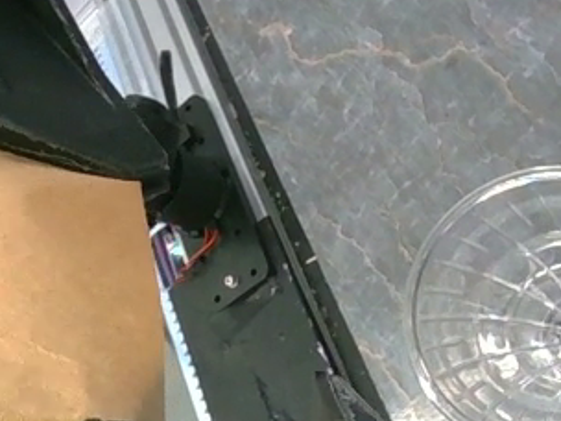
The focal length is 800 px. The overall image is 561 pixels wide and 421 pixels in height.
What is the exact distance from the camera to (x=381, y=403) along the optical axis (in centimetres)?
54.8

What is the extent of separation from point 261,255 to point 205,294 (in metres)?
0.062

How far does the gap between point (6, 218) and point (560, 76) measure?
46.7 centimetres

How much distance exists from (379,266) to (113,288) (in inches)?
17.78

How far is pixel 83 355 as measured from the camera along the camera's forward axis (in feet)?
0.438

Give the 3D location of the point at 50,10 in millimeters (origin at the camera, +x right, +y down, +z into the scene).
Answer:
(-55, -47, 193)

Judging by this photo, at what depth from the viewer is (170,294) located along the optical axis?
0.682 meters

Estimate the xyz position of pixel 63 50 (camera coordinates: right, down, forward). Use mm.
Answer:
(-51, -37, 191)

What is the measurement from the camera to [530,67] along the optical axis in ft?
1.817

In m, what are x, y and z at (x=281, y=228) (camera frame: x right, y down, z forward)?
(0.000, 0.015, 0.641)

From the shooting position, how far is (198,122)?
72.4cm

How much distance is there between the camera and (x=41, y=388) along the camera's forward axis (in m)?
0.132

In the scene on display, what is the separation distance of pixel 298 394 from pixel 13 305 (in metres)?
0.468

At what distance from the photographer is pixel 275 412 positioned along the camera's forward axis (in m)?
0.591

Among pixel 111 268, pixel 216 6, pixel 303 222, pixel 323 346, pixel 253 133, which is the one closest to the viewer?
pixel 111 268

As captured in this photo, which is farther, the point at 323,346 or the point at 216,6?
the point at 216,6

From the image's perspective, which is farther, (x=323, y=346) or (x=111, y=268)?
(x=323, y=346)

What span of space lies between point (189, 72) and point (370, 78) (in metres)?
0.195

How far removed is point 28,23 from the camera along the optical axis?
7.57 inches

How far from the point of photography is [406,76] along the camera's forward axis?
0.610 metres

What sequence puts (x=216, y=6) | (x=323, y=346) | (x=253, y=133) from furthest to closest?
(x=216, y=6) > (x=253, y=133) > (x=323, y=346)

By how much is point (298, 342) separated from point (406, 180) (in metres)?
0.145

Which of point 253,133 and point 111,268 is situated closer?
point 111,268
